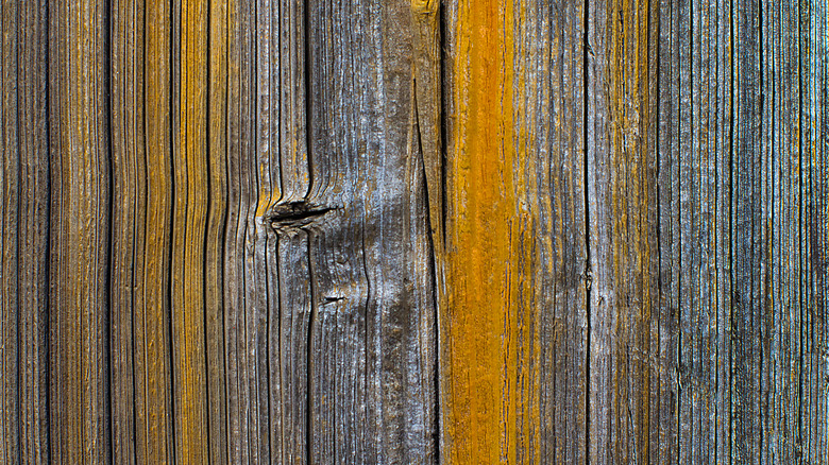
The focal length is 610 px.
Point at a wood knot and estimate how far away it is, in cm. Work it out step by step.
Pixel: (295, 214)
Edges: (270, 220), (333, 208)
Size in the image = sqrt((333 - 270)**2 + (220 - 208)**2) = 64 px
True size ~ 2.0 cm
Distance from the camera = focal length * true size / size in the image = 610 * 2.0 / 64 = 19.1 cm
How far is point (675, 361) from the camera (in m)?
0.20
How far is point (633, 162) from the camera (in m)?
0.20
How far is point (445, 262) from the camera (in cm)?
19.7
